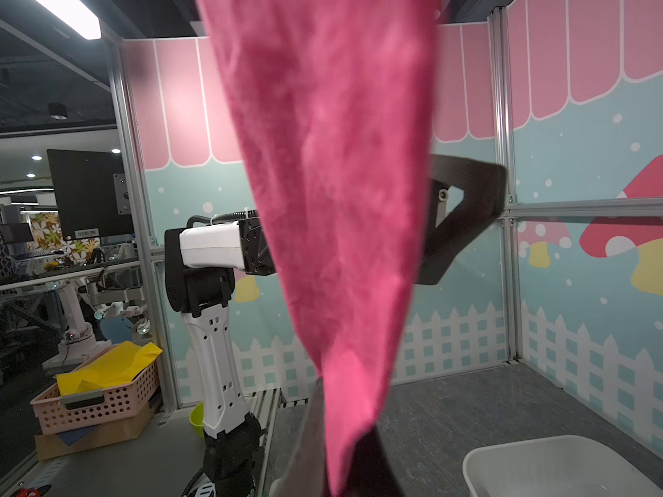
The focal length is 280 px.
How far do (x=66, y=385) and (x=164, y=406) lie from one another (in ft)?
0.734

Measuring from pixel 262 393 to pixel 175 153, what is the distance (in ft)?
2.185

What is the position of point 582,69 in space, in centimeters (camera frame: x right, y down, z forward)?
(54.1, -36.1, 56.5)

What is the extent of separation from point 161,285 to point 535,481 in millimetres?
901

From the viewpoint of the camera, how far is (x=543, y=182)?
696 mm

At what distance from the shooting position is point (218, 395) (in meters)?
0.441

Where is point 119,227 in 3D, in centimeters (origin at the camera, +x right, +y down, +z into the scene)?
(-63.6, -6.2, 85.8)

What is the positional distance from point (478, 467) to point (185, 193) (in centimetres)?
84.8

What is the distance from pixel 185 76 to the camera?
729mm

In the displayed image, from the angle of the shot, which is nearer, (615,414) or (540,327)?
(615,414)

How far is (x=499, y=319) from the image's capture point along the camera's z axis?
2.842 ft

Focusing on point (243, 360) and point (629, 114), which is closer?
point (629, 114)

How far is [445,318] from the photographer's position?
2.798ft

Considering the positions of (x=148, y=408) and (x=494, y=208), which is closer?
(x=494, y=208)

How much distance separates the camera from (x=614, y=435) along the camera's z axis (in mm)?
533

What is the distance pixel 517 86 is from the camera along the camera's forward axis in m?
0.738

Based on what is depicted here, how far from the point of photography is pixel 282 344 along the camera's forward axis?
32.23 inches
